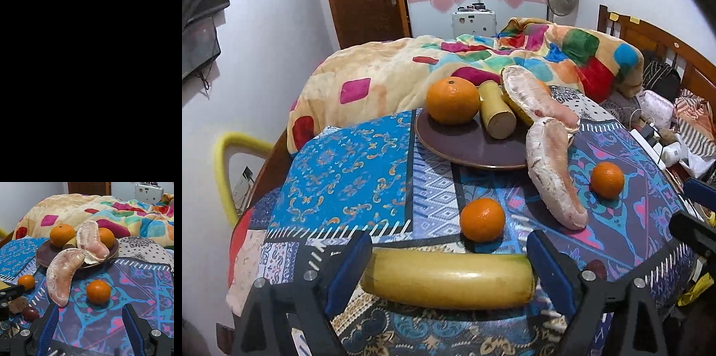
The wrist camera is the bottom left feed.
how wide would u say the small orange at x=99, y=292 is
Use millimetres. 36mm
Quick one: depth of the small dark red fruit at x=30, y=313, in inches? 6.9in
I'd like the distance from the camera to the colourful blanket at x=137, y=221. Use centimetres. 54.0cm
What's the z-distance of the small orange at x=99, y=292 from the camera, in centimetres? 18.8cm
